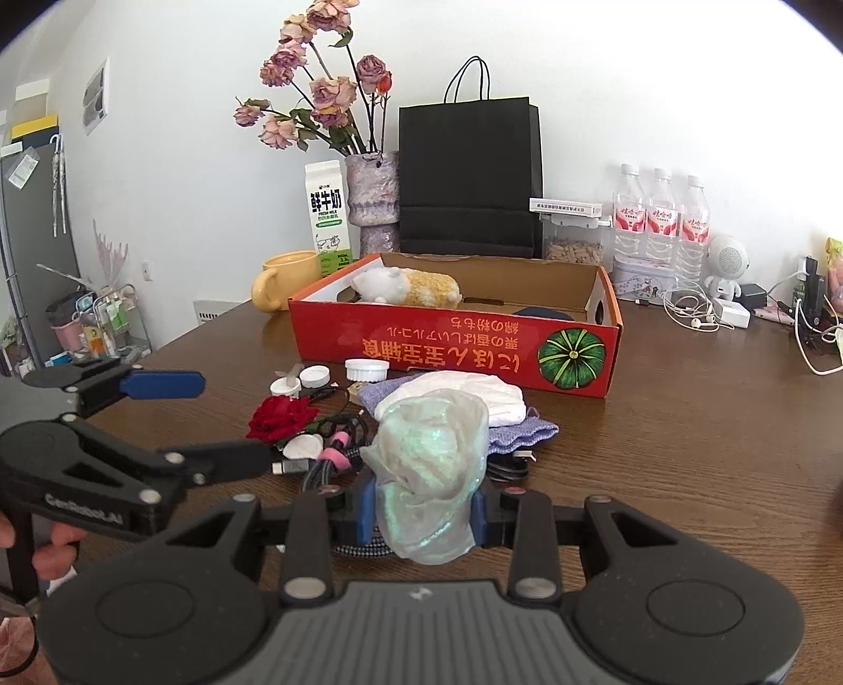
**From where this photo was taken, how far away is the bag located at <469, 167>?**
23.6in

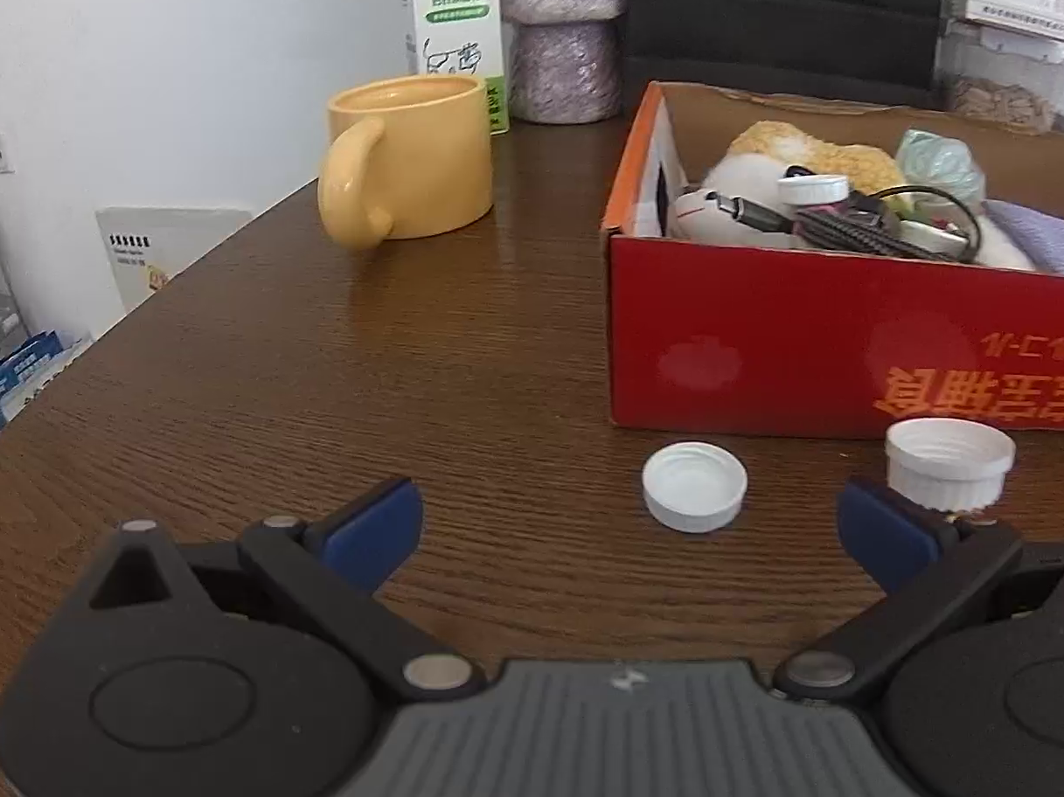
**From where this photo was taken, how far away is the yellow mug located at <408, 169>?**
12.8in

